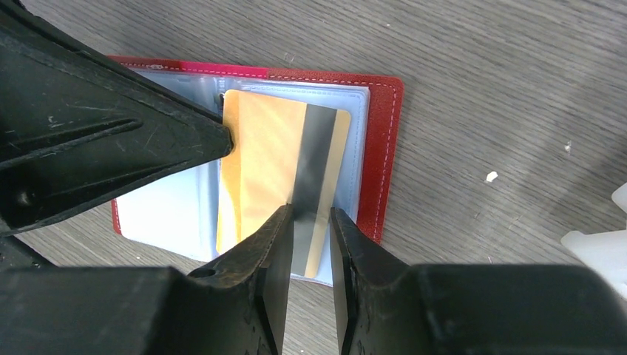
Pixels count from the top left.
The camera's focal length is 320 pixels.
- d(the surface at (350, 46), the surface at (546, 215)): 110mm
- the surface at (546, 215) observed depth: 133mm
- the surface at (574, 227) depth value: 131mm
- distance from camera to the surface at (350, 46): 140mm
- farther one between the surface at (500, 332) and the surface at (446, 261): the surface at (446, 261)
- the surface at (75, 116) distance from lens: 108mm
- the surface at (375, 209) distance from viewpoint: 149mm
